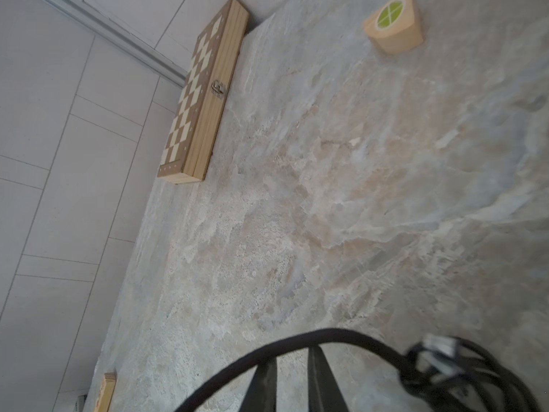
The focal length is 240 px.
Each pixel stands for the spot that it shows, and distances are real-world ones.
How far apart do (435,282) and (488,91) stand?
0.276ft

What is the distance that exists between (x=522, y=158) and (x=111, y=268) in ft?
2.286

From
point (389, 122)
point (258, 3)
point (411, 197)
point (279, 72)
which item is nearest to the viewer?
point (411, 197)

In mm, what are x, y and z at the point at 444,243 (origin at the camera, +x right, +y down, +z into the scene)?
(76, 16, 103)

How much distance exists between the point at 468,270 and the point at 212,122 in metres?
0.325

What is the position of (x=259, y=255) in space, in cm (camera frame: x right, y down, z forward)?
(-1.2, 3.9, 20.3)

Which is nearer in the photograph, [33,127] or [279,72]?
[279,72]

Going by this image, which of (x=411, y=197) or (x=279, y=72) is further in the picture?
(x=279, y=72)

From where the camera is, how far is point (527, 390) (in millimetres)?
72

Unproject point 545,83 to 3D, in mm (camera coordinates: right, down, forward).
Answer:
(108, -45, 93)

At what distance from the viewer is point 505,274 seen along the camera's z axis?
85mm

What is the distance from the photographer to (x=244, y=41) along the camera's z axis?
0.365 metres

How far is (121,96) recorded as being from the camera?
0.568m

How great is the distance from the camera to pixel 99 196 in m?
0.562

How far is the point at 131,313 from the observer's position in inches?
17.10

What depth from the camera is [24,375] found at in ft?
1.681

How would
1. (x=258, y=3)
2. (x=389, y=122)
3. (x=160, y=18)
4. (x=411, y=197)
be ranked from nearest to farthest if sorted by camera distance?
(x=411, y=197), (x=389, y=122), (x=258, y=3), (x=160, y=18)

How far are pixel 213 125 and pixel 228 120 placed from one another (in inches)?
0.99

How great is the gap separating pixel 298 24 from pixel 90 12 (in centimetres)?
47.6

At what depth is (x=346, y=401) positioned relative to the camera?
0.116 metres

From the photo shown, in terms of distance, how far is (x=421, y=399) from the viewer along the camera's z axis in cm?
9.2

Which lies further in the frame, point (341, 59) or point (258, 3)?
point (258, 3)

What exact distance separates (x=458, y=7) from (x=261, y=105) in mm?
181
